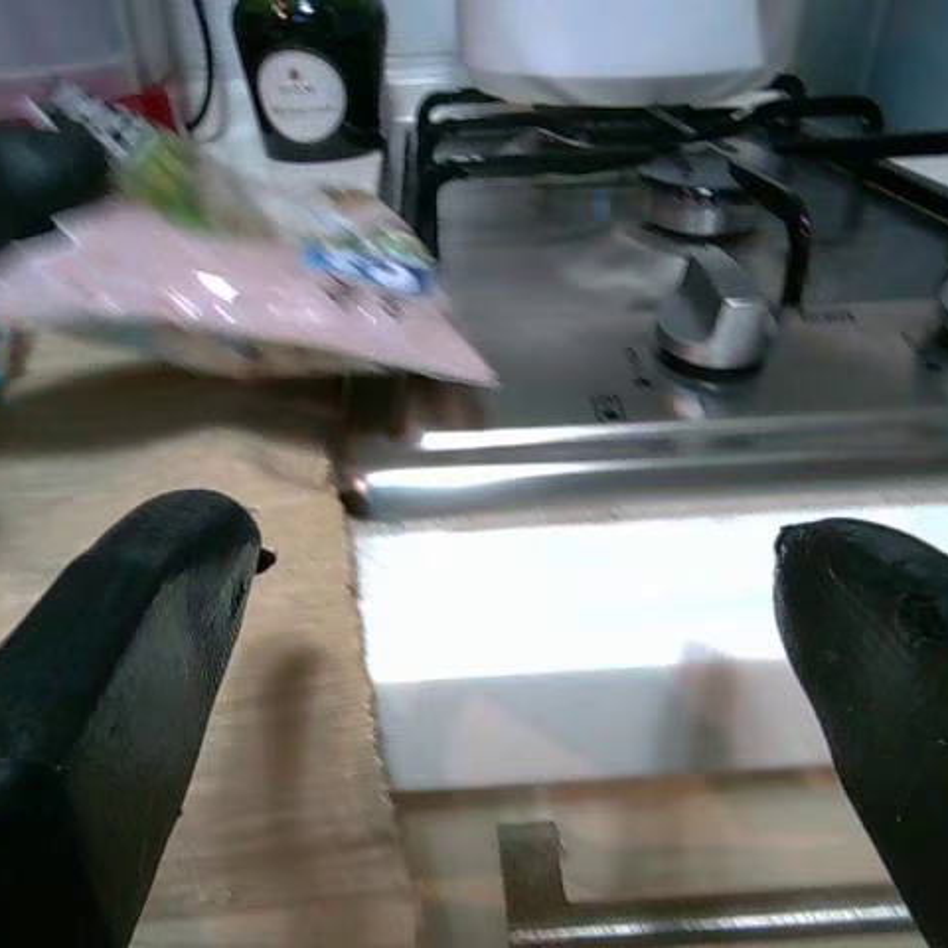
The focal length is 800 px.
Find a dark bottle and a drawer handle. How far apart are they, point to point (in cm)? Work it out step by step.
Dark bottle: pixel (315, 54), depth ≈ 49.3 cm
Drawer handle: pixel (546, 919), depth ≈ 19.9 cm
Gap across the image ≈ 38.5 cm
Depth gap = 49.3 - 19.9 = 29.4 cm
Distance = √(gap across the image² + depth gap²) = √(38.5² + 29.4²) = 48.4 cm
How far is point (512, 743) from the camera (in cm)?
16.2
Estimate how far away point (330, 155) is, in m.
0.531
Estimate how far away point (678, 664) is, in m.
0.152
